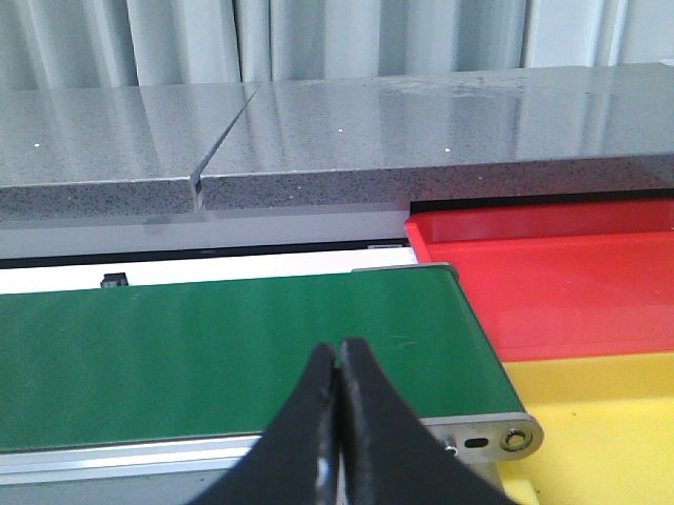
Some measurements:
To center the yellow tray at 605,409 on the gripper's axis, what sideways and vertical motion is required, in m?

right 0.169, then down 0.145

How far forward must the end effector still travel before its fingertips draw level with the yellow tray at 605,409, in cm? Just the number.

17.0

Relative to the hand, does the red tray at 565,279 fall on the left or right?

right

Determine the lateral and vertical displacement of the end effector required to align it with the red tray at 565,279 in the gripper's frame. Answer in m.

right 0.212, then down 0.131

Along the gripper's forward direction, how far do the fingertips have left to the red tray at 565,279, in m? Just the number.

0.336

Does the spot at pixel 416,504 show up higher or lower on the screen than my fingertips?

lower

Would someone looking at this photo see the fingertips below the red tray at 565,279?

yes

